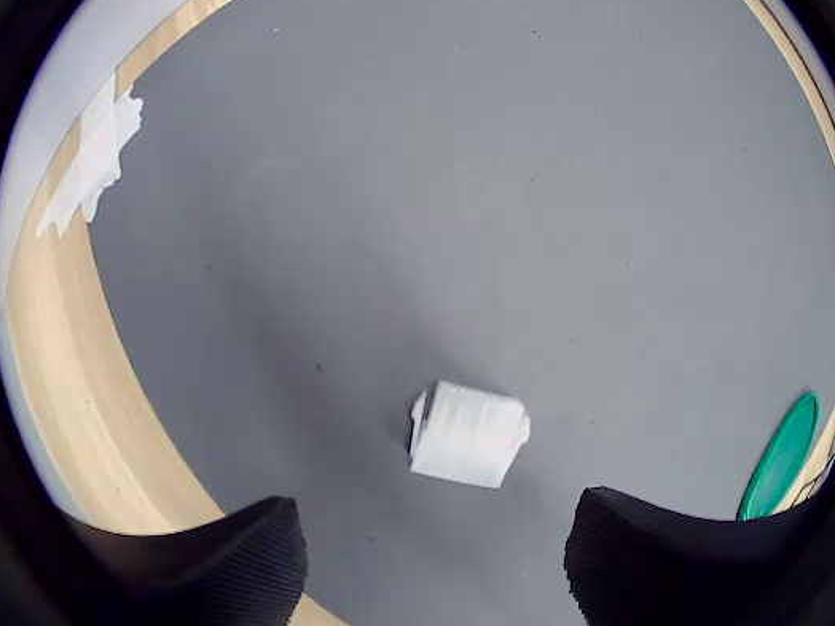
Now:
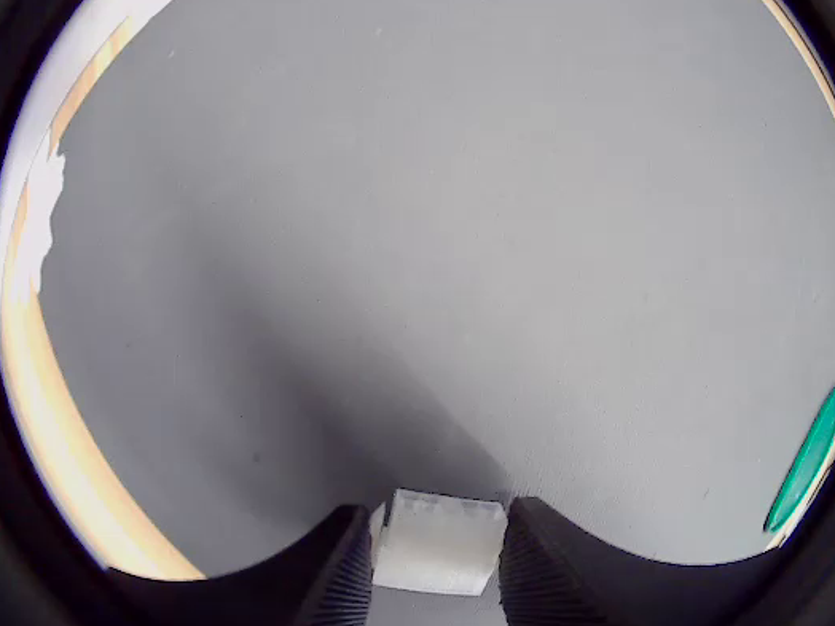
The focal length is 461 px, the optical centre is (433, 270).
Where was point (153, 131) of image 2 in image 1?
[256, 94]
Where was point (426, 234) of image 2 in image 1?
[479, 201]
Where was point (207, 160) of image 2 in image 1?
[312, 125]
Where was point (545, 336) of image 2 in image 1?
[554, 283]
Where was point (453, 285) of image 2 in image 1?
[494, 238]
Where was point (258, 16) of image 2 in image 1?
[356, 19]
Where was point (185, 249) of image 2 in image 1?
[285, 190]
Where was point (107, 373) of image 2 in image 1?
[174, 293]
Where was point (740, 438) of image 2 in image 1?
[705, 402]
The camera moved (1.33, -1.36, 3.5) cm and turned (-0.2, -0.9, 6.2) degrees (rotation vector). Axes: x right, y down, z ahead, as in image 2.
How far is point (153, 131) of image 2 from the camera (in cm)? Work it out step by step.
Match in image 1: (256, 94)
Lens distortion: too large to triangulate
Estimated depth ~ 8.6 cm
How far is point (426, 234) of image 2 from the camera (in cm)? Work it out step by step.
Match in image 1: (479, 201)
Lens distortion: small
With the camera's turn undone = (479, 201) rotated by (0.2, 0.9, -6.2) degrees = (479, 194)
Shift in x = 479 - 426 = 53 px
Pixels from centre = 479 - 433 = 46 px
Depth = (focal length * move right - pixels from centre * move ahead) / shift = (461 * 1.33 - 46 * 3.5) / 53 = (613.13 - 161) / 53 = 452.13 / 53 = 8.5 cm
